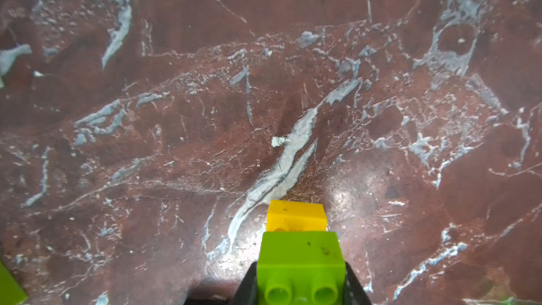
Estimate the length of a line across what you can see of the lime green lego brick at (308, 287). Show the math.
Physical span: about 2.9 cm
Edges: (258, 287), (343, 287)
Span in pixels = 343 - 258 = 85 px
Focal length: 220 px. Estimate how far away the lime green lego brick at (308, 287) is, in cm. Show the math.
Depth = focal length * physical span / span in pixels = 220 * 2.9 / 85 = 7.5 cm
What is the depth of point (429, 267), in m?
0.141
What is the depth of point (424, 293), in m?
0.144
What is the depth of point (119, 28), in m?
0.114
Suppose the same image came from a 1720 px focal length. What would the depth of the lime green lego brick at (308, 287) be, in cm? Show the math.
Depth = focal length * physical span / span in pixels = 1720 * 2.9 / 85 = 58.7 cm
